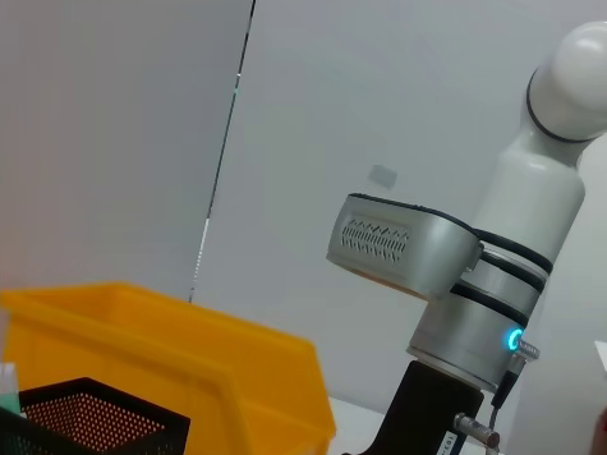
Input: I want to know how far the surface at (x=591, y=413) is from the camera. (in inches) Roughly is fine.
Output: 97
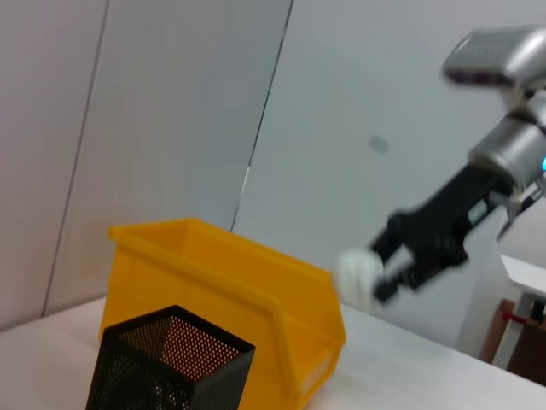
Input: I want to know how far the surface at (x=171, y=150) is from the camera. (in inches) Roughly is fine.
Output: 25
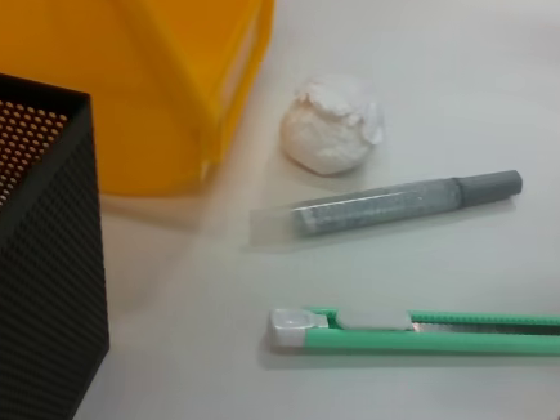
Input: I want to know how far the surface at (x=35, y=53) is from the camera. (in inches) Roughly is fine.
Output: 11
